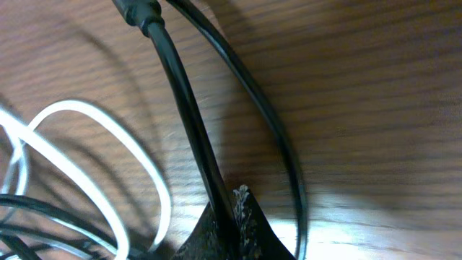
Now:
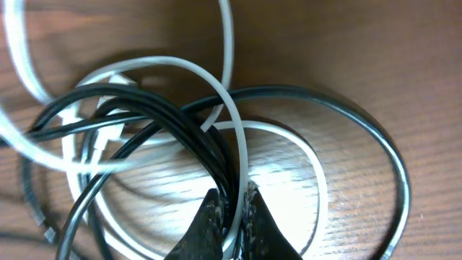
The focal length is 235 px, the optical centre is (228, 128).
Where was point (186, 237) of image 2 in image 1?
on the gripper
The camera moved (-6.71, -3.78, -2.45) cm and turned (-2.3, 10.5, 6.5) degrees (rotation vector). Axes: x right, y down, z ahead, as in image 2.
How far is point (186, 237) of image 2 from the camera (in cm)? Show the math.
In image 1: it moves with the camera, so can't triangulate
Depth by eye ≈ 6.0 cm
